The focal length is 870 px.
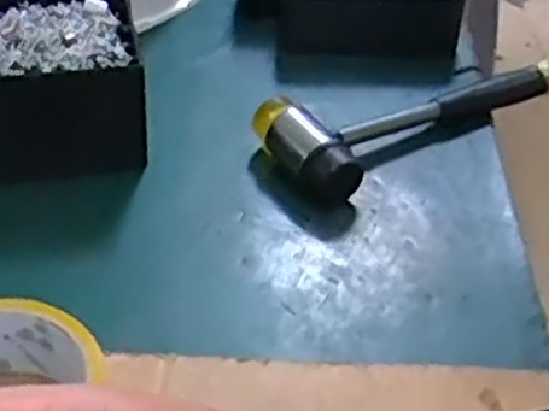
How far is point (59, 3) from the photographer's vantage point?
57.8 centimetres

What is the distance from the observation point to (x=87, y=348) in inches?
14.57

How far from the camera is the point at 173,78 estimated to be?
2.029 ft

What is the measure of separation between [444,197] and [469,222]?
25 millimetres

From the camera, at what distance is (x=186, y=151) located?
0.562 metres

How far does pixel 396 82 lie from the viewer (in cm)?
63.3

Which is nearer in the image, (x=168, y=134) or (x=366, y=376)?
(x=366, y=376)

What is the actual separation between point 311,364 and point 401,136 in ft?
0.658

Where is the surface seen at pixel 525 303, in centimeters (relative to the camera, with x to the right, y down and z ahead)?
(13.1, 5.1, 45.9)

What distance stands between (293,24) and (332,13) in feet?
0.111

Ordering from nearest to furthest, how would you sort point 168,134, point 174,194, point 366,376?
point 366,376
point 174,194
point 168,134

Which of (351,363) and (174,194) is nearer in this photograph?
(351,363)

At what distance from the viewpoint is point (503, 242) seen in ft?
1.632

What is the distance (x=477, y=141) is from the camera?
57.6 cm

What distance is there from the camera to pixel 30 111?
0.560 metres

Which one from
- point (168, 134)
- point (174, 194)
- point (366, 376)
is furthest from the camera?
point (168, 134)

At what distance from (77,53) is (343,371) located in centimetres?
24.8

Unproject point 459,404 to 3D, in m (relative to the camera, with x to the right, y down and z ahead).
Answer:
(0.086, 0.093, 0.406)

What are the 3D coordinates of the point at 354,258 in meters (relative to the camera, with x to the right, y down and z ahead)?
(0.044, 0.029, 0.479)

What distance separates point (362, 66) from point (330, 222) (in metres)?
0.194

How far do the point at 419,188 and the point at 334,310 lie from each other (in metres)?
0.124

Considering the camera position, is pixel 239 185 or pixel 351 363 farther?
pixel 239 185

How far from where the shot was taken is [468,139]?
576mm
